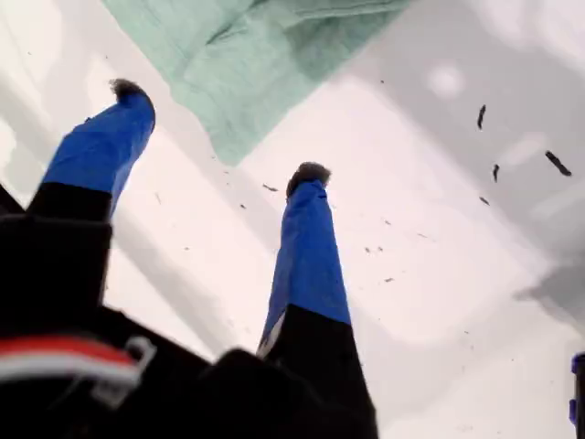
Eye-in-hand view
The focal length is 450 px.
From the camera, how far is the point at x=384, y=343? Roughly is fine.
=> 32 centimeters
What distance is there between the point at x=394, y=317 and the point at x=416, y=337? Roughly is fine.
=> 2 centimeters
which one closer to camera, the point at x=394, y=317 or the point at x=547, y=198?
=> the point at x=547, y=198
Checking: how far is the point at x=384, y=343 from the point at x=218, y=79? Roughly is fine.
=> 21 centimeters
